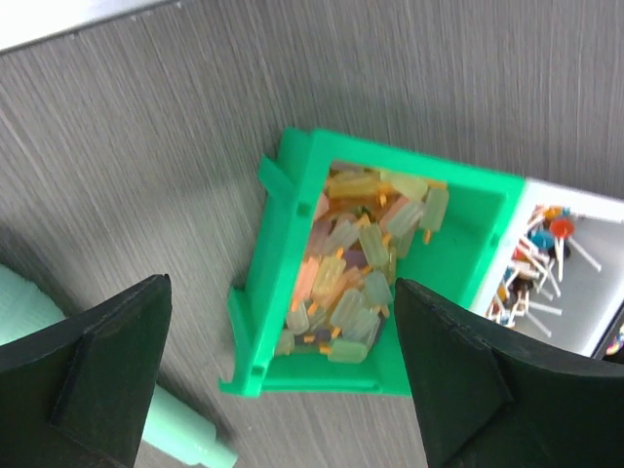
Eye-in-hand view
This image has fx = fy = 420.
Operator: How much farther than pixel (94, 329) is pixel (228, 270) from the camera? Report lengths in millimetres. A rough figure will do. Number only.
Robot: 180
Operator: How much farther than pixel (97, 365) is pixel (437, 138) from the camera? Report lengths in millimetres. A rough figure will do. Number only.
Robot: 193
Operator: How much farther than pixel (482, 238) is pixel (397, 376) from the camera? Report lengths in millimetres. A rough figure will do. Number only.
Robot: 54
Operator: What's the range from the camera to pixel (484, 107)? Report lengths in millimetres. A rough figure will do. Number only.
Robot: 286
